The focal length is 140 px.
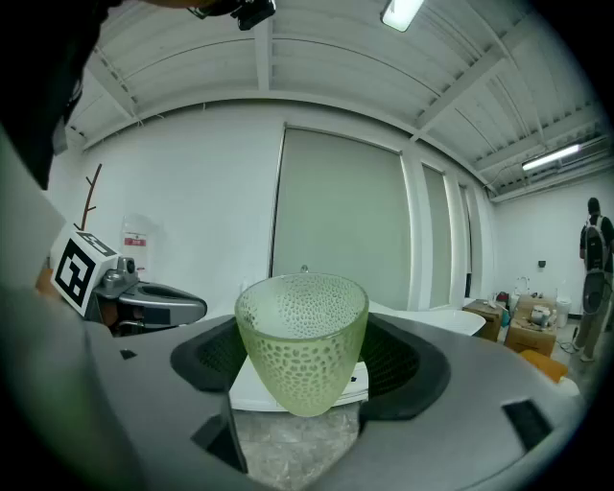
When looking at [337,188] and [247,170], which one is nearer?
[247,170]

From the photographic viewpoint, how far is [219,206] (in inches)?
40.63

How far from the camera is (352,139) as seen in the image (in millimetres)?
1454

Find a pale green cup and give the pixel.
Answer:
(302, 339)

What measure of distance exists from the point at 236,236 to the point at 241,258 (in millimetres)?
172

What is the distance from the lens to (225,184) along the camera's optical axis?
105.2cm

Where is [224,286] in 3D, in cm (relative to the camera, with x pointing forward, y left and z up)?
(99.5, 63.8, -33.1)

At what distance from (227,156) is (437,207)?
2.64 metres

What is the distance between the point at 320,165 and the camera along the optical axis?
1.35 m

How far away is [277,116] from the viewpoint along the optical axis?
46.23 inches

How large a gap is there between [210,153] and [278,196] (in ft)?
2.48

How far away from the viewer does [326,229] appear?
1.30 metres

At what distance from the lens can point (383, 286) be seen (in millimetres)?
1345

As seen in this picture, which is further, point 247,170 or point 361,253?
point 361,253

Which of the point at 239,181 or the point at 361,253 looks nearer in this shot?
the point at 239,181

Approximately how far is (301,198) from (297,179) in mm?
188

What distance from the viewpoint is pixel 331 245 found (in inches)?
50.82

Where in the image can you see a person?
(594, 279)

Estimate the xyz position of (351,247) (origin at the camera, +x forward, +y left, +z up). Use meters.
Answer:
(1.322, -0.412, -0.046)
